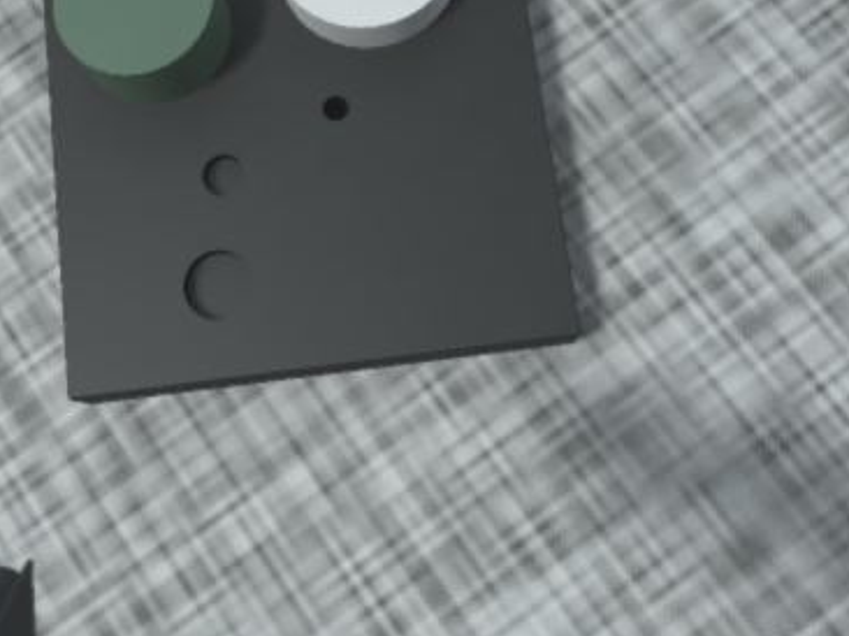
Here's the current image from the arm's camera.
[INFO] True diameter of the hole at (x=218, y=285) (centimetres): 2
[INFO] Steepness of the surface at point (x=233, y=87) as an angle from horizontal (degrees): 0
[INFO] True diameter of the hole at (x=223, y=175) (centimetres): 1
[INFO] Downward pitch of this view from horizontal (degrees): 82
